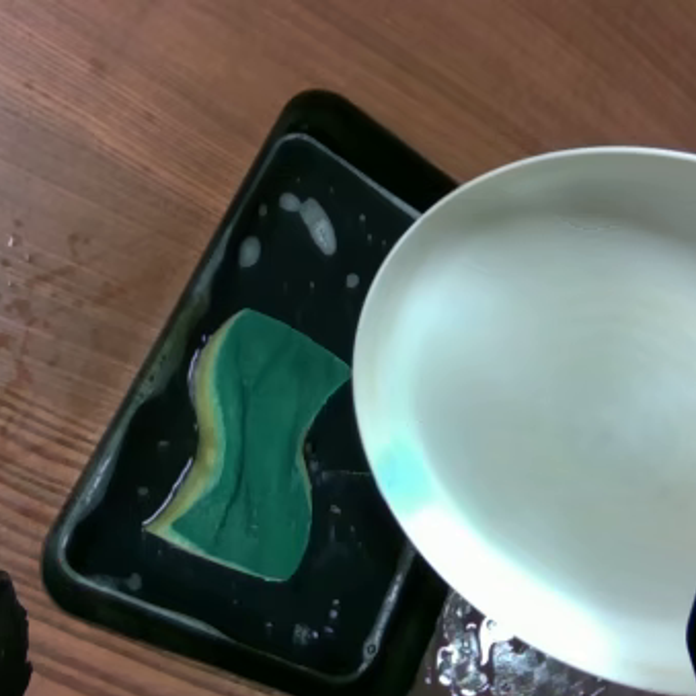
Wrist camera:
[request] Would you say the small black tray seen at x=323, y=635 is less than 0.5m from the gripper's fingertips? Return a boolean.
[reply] True
